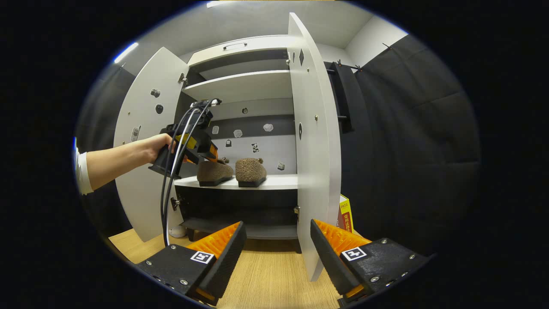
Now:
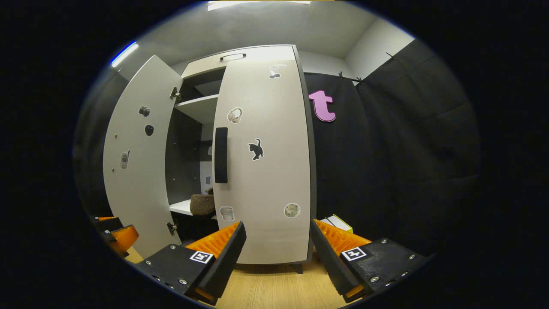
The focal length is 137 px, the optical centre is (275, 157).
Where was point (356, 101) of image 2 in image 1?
[355, 87]
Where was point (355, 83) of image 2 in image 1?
[354, 70]
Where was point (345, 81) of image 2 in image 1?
[343, 68]
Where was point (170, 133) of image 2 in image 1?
[176, 113]
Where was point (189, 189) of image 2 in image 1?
[193, 169]
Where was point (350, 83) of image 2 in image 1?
[349, 70]
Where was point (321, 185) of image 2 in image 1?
hidden
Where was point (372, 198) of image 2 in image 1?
[375, 180]
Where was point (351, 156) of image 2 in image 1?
[351, 137]
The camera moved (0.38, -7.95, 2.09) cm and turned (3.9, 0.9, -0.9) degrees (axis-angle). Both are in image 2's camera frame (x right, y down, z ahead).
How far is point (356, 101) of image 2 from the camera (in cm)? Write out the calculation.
Same point in image 1: (355, 87)
Lens distortion: too large to triangulate
Estimated depth ~ 89.0 cm
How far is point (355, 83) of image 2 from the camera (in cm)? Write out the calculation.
Same point in image 1: (354, 70)
Lens distortion: too large to triangulate
Estimated depth ~ 95.7 cm
